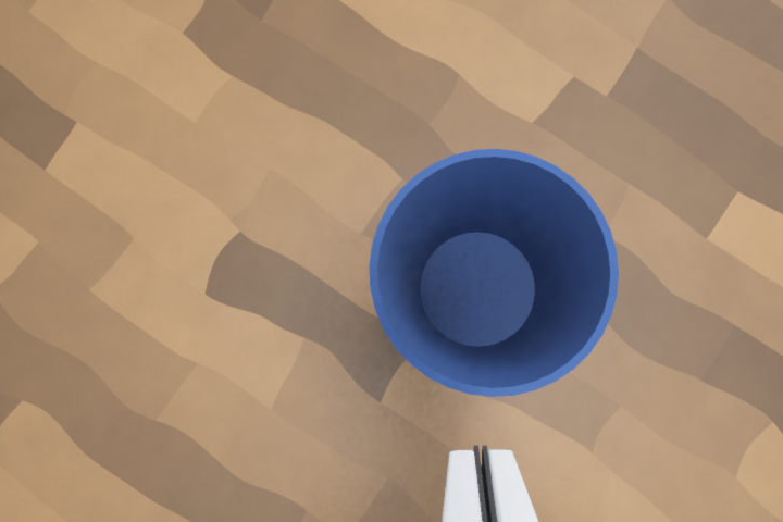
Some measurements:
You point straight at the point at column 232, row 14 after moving 0.111 metres left and 0.065 metres up.
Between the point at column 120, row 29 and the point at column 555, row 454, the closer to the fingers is the point at column 555, row 454.
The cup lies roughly 0.195 metres from the fingertips.
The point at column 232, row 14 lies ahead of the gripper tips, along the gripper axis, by 0.266 metres.
